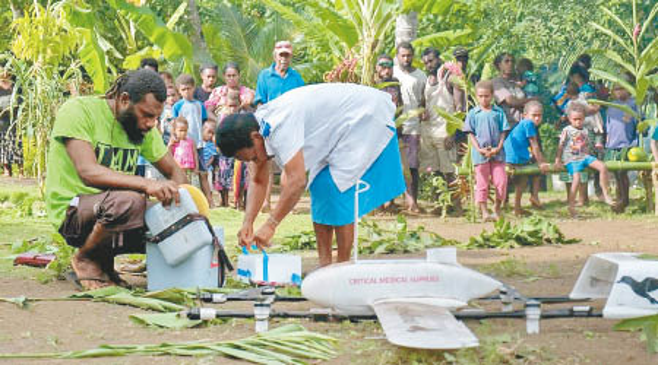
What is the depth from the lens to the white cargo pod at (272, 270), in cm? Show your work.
Edge pixels: (236, 266), (301, 270)
Real size across the view ≈ 35.5 cm
Size in the image = √((301 - 236)² + (270 - 266)²) = 65 px
Focal length ≈ 1140 px
Depth = focal length × real size / size in the image = 1140 × 35.5 / 65 = 622.6 cm
